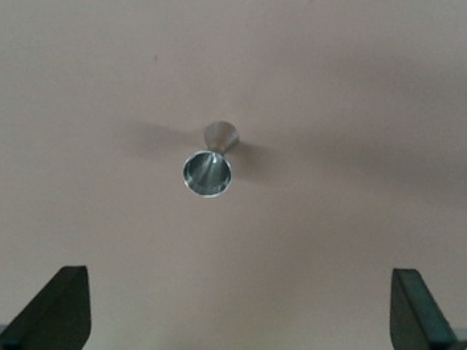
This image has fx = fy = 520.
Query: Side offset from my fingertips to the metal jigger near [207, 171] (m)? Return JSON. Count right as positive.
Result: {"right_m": -0.054}
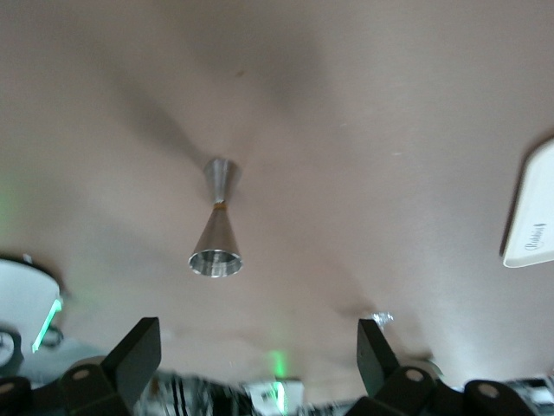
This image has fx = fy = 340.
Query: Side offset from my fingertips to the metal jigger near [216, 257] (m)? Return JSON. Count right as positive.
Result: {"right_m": -0.048}
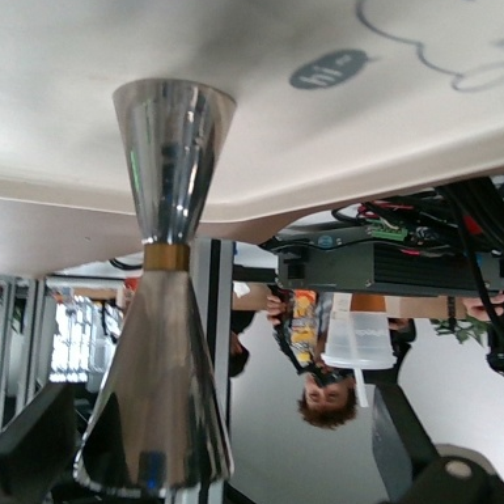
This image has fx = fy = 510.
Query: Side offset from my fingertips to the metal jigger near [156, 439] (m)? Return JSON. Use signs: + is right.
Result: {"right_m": -0.017}
